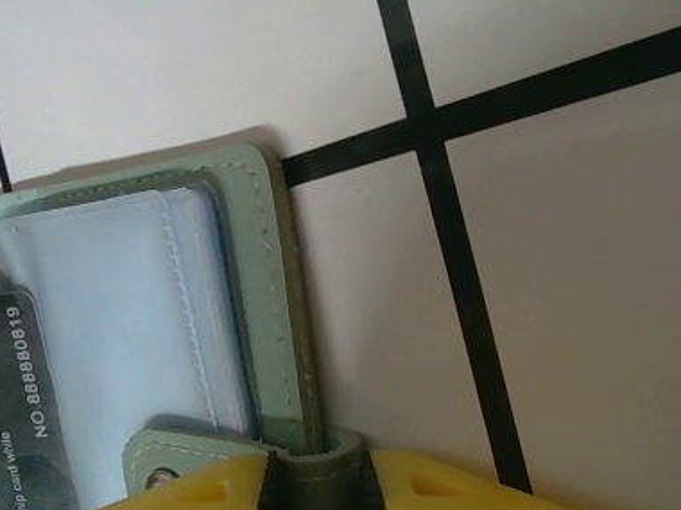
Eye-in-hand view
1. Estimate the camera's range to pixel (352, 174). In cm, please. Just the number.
9.0
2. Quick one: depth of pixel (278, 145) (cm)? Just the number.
9.6
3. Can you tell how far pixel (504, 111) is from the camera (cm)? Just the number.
7.6
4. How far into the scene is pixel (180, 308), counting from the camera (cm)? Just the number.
10.7
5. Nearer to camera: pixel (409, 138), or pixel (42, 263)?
pixel (409, 138)
